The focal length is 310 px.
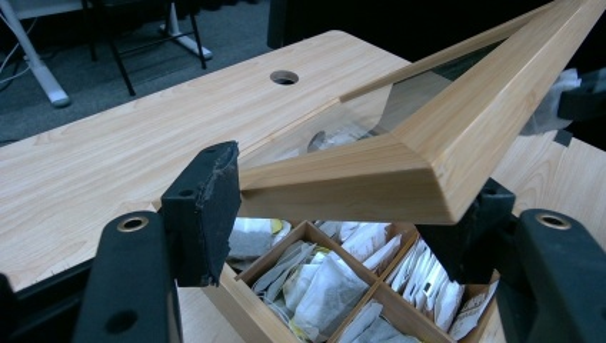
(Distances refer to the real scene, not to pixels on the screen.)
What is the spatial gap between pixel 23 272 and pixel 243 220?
198 mm

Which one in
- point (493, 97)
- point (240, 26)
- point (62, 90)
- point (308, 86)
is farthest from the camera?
point (240, 26)

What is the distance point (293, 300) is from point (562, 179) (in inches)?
16.83

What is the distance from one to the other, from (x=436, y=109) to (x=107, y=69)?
6.632ft

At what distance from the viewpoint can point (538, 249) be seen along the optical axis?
0.061m

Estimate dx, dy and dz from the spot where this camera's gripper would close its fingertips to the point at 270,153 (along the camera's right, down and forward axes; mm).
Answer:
(-40, -19, 176)

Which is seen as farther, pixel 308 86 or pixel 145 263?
pixel 308 86

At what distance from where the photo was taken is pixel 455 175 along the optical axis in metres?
0.068

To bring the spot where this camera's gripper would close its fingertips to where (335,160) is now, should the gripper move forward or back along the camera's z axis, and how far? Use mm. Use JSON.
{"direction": "back", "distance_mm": 18}

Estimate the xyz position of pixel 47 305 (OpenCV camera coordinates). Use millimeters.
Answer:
(-52, 27, 62)

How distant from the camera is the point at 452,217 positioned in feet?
0.221

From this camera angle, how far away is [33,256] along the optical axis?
27.4 centimetres

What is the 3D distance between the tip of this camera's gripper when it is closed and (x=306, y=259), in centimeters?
13.2

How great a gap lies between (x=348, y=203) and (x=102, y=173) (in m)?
0.356

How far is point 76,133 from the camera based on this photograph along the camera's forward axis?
0.387m

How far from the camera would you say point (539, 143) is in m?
0.476

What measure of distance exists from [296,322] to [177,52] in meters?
2.024

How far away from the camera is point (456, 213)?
68mm

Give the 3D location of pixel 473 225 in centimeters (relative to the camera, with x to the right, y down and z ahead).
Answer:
(4.2, 1.3, 7.7)

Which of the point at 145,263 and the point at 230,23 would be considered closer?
the point at 145,263

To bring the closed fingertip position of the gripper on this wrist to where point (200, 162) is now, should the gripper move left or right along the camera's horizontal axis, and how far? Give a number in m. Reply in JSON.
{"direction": "left", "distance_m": 0.041}

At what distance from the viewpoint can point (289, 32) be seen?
140.6 centimetres

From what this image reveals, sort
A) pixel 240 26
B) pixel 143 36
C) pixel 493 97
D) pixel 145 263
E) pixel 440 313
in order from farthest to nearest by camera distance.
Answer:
pixel 240 26
pixel 143 36
pixel 440 313
pixel 493 97
pixel 145 263

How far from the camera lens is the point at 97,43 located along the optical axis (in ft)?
6.147

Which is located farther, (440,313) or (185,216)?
(440,313)

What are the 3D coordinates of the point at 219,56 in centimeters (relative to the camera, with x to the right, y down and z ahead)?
(-52.3, -72.0, 193.0)

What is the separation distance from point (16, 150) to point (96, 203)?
0.137 meters
